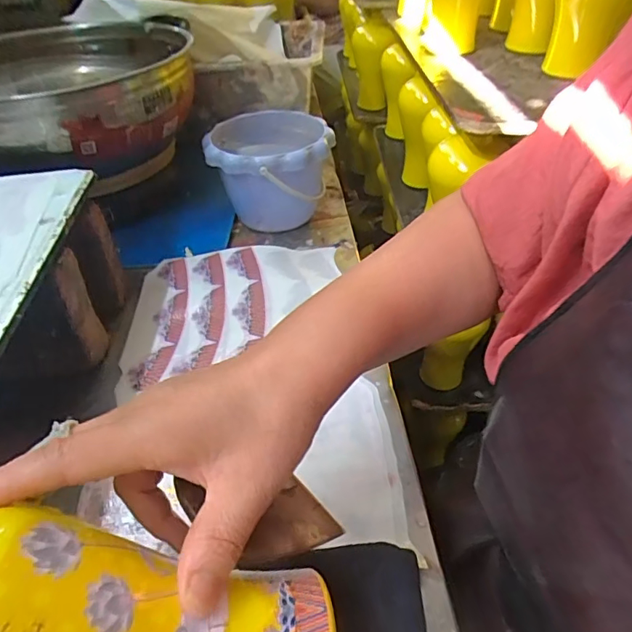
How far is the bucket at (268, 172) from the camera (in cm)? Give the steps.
Endpoints: (201, 144), (335, 144)
Physical size ≈ 17.4 cm
Apparent size = 335 - 201 = 134 px
Focal length ≈ 510 px
Distance = focal length × physical size / apparent size = 510 × 17.4 / 134 = 66.2 cm
